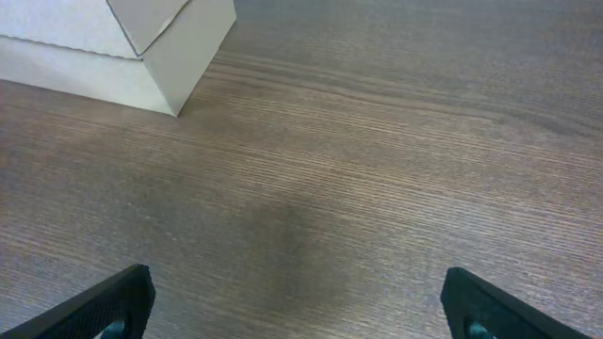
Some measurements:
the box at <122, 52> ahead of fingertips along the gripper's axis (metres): 0.136
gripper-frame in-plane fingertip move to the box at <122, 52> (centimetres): left: 11.4 / up: 5.8
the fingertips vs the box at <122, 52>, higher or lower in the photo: lower
